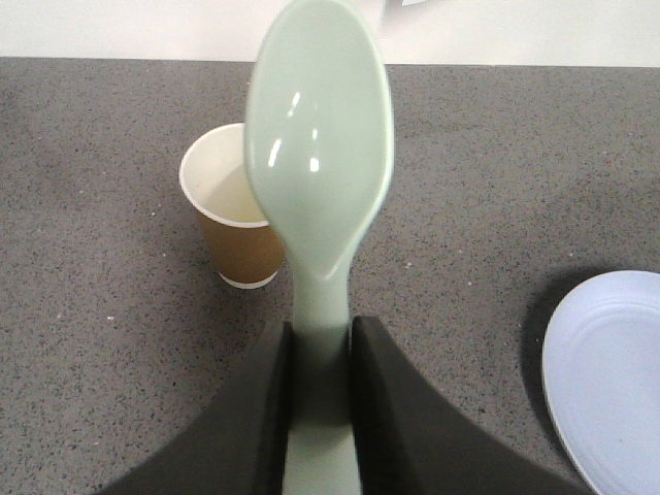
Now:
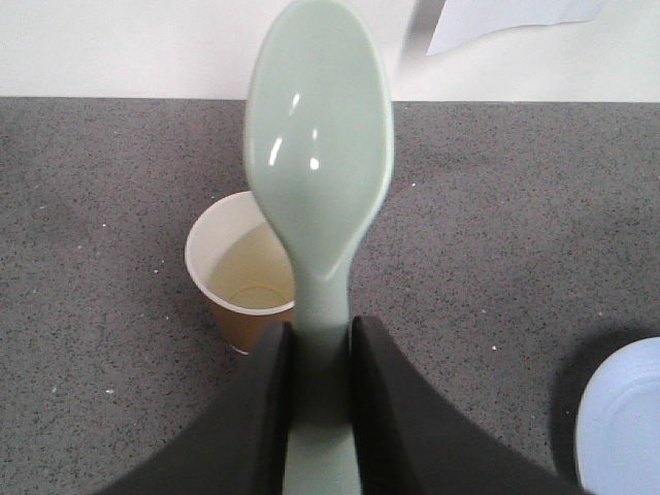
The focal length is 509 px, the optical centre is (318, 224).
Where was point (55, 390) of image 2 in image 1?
[59, 316]
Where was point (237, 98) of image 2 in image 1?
[230, 60]
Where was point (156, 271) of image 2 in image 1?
[153, 214]
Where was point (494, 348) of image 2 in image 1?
[470, 283]
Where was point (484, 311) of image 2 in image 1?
[460, 252]
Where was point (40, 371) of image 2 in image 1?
[46, 300]
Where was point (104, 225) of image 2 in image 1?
[104, 172]
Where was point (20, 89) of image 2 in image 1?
[23, 49]
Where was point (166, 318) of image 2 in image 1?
[163, 254]
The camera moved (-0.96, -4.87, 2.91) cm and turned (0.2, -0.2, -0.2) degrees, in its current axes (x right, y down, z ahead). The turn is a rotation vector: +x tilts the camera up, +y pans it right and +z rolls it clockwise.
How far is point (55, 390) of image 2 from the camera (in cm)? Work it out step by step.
Match in image 1: (59, 316)
Lens distortion: small
Without the rotation = (59, 316) rotated by (-0.2, 0.2, 0.2) degrees = (61, 317)
Disparity in y = 317 − 390 = -73 px
Pixels from centre = 317 − 224 = 93 px
Depth = (focal length × move down − pixels from centre × move ahead) ÷ disparity = (509 × (-4.87) − 93 × 2.91) ÷ (-73) = (-2478.83 − 270.63) ÷ (-73) = -2749.46 ÷ (-73) = 37.7 cm
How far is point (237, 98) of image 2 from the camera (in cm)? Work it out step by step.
Match in image 1: (230, 60)
Lens distortion: small
Without the rotation = (230, 60) rotated by (-0.2, 0.2, 0.2) degrees = (232, 62)
Disparity in y = 62 − 98 = -36 px
Pixels from centre = 62 − 224 = -162 px
Depth = (focal length × move down − pixels from centre × move ahead) ÷ disparity = (509 × (-4.87) − (-162) × 2.91) ÷ (-36) = (-2478.83 − (-471.42)) ÷ (-36) = -2007.41 ÷ (-36) = 55.8 cm
